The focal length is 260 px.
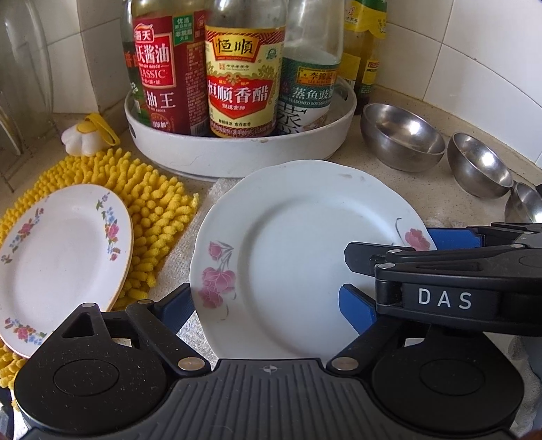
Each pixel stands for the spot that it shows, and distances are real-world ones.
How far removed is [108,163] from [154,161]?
0.055m

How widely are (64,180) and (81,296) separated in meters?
0.151

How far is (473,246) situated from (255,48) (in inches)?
7.96

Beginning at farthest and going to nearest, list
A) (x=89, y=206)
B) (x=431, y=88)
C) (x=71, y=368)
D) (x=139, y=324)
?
(x=431, y=88) > (x=89, y=206) > (x=139, y=324) > (x=71, y=368)

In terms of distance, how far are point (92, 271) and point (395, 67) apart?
19.35 inches

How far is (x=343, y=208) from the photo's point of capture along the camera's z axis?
0.598ft

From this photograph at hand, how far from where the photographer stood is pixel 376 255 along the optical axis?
0.129m

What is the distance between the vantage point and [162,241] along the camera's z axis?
0.183 m

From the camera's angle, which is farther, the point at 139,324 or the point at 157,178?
the point at 157,178

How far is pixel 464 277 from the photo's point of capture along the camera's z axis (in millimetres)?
60

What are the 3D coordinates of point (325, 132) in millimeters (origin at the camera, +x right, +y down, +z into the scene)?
(50, -82, 229)

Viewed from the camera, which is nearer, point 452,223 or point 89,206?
point 89,206

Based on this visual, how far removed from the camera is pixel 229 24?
5.42 inches

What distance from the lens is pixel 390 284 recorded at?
8.5cm

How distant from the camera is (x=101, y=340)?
6.1cm

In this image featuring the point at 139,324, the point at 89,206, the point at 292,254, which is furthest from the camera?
the point at 89,206

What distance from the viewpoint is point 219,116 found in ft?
0.662

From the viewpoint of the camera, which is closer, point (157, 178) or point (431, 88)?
point (157, 178)

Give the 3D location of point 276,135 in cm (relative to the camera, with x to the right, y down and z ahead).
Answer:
(0.6, -8.5, 25.2)

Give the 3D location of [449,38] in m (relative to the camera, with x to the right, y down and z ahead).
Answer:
(0.289, -0.297, 0.266)

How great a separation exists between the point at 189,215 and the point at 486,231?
0.741 ft

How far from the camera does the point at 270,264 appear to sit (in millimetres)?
155

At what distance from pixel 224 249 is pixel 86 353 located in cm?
10.1
